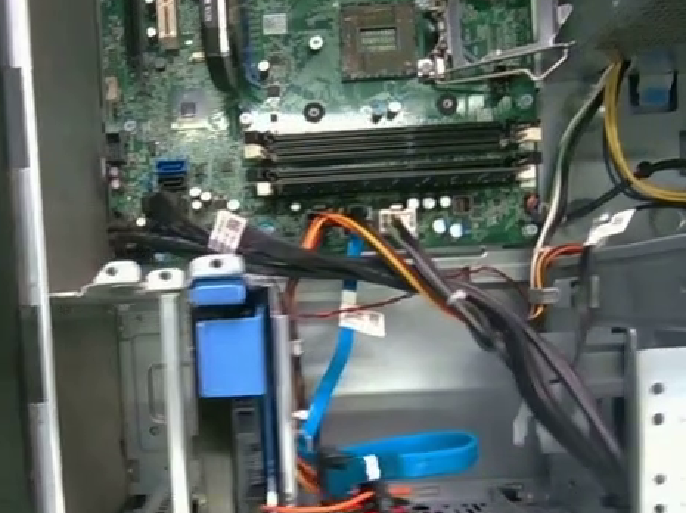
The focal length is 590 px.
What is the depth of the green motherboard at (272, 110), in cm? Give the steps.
True span: about 24.5 cm
Endpoints: (106, 110), (537, 110)
Apparent span = 537 - 106 = 431 px
Depth = focal length * true span / apparent span = 590 * 24.5 / 431 = 33.5 cm
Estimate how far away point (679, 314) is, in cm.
21.7
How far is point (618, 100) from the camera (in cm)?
33.4
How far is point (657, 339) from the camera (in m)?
0.230
